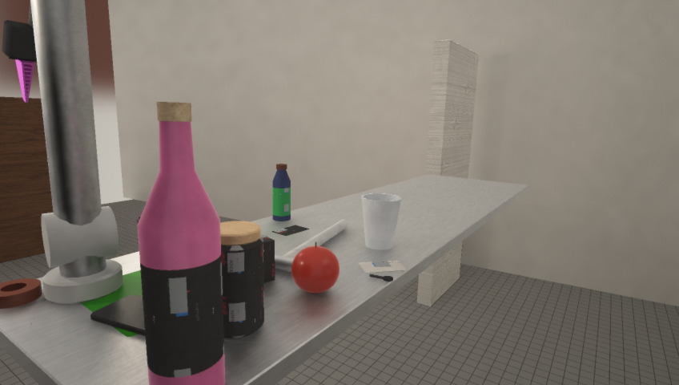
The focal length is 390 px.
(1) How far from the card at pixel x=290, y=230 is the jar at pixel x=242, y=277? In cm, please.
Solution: 51.4
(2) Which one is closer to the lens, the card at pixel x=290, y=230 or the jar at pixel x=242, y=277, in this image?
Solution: jar
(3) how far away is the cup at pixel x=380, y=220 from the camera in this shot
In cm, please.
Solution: 86.8
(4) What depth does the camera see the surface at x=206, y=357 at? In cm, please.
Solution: 39.3
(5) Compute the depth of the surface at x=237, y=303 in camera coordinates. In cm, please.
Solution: 50.9
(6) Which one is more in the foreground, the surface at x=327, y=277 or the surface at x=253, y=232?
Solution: surface at x=253, y=232
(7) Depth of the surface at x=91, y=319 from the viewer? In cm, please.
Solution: 55.7
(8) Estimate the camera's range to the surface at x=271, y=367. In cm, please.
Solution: 46.8
